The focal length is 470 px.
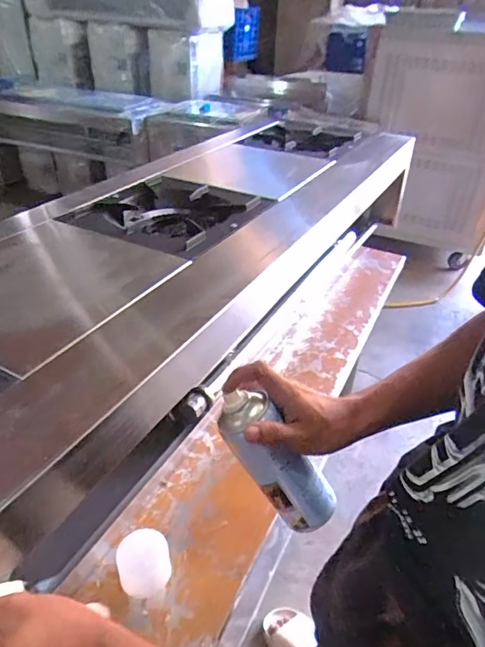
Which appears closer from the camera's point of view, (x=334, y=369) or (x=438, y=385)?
(x=438, y=385)

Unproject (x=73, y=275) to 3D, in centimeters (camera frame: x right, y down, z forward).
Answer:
(-25.1, -7.2, 70.4)

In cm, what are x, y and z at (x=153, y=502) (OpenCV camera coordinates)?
(-13.2, 26.6, 70.6)

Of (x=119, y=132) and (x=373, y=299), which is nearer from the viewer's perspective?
(x=373, y=299)

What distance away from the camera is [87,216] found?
0.85m

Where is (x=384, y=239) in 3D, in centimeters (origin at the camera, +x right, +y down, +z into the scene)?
(79.9, -47.3, 268.0)

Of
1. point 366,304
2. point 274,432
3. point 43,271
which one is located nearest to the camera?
point 274,432

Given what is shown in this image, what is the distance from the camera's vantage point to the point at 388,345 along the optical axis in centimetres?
245.6

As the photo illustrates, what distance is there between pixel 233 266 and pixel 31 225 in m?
0.38

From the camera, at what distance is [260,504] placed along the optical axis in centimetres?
71.9

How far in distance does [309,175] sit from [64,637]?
0.96 m

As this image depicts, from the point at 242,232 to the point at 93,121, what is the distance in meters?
2.20

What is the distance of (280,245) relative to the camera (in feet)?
2.54

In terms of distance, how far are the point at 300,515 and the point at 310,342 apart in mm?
568

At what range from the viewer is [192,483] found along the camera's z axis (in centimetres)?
73.6

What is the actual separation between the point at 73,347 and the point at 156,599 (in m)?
0.33

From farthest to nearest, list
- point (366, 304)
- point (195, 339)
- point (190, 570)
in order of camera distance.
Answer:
point (366, 304) > point (190, 570) > point (195, 339)

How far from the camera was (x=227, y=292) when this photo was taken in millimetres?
646

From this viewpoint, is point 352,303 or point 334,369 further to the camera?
point 352,303

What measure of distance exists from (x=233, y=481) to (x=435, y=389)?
0.38 metres

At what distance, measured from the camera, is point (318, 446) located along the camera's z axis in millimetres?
473

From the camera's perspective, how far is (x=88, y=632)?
326mm

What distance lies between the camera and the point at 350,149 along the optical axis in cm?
124.8
